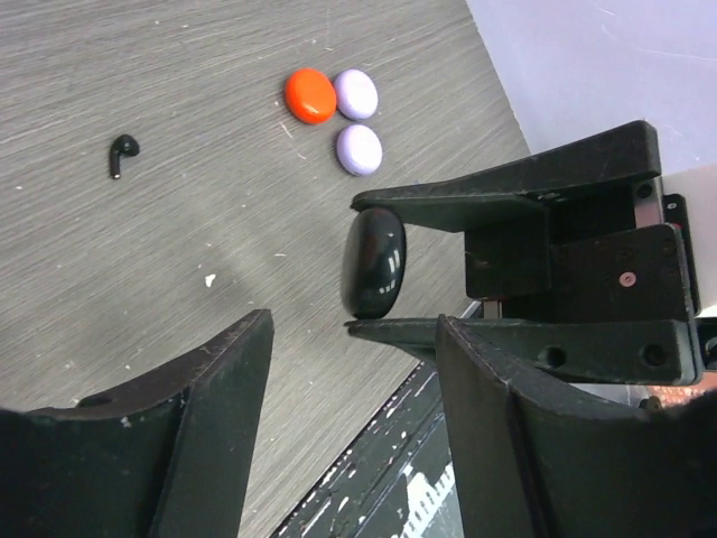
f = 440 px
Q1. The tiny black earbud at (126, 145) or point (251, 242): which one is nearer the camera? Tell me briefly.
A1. The tiny black earbud at (126, 145), it seems.

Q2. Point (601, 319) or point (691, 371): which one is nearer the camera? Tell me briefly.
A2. Point (691, 371), it seems.

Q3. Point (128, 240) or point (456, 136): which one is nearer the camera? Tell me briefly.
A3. Point (128, 240), it seems.

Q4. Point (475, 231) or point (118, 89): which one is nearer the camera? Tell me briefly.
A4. Point (475, 231), it seems.

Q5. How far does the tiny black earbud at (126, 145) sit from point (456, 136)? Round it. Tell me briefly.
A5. About 38 centimetres.

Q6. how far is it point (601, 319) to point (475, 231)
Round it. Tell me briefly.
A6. Looks like 8 centimetres.

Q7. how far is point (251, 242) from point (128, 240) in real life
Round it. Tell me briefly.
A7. roughly 9 centimetres

